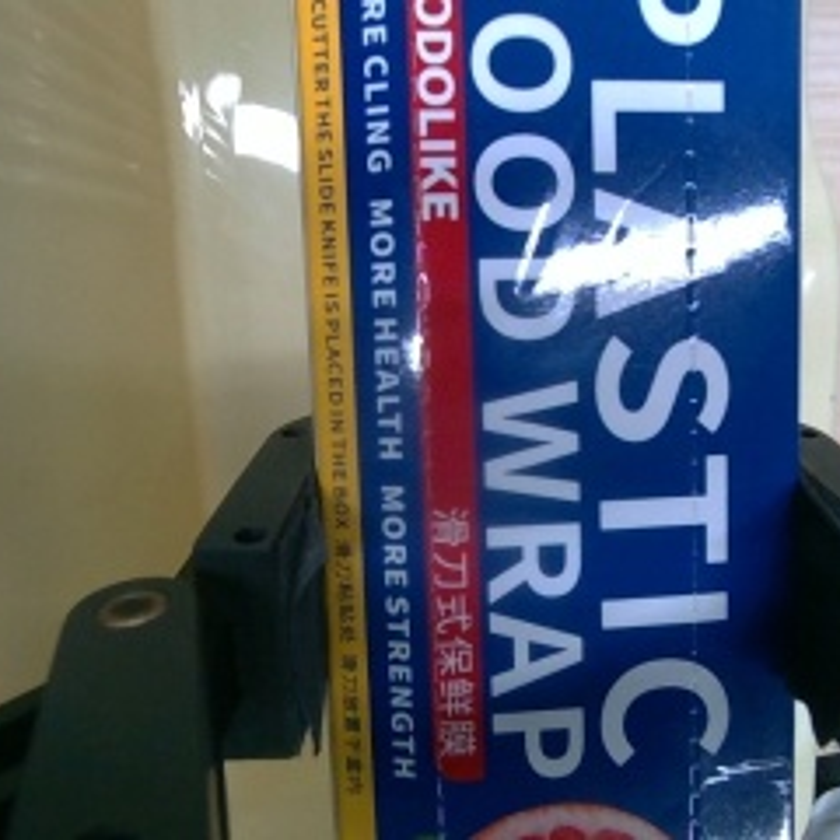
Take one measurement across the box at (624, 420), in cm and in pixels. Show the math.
Real size ≈ 5.2 cm
Opposite edges: (316, 420), (792, 420)
Apparent size = 792 - 316 = 476 px
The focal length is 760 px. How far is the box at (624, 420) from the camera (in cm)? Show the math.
Distance from the camera = focal length * real size / apparent size = 760 * 5.2 / 476 = 8.3 cm
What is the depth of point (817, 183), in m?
0.139
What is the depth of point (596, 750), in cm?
8.5
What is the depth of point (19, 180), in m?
0.163
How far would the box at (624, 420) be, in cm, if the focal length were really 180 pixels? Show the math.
Distance from the camera = focal length * real size / apparent size = 180 * 5.2 / 476 = 2.0 cm
